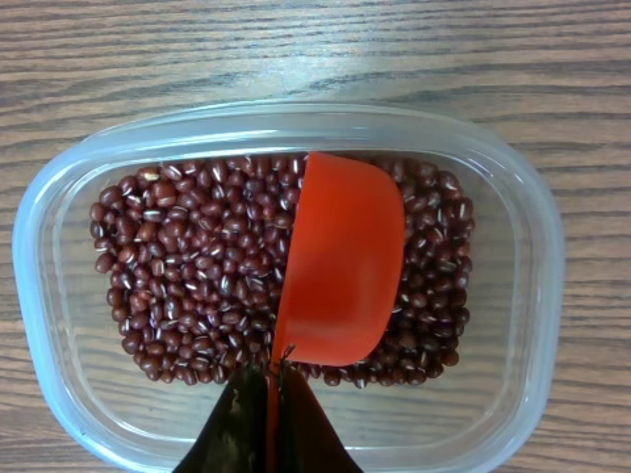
- How far does the surface at (579,358) lie from the point of view of this shot, in cm?
- Maybe 20.5 cm.
- Camera-wise, the surface at (381,103) or the surface at (172,225), which is closer?
- The surface at (172,225).
- Tell me the distance from the viewpoint to the surface at (433,331). Report lengths in cm.
- The depth is 16.5 cm.
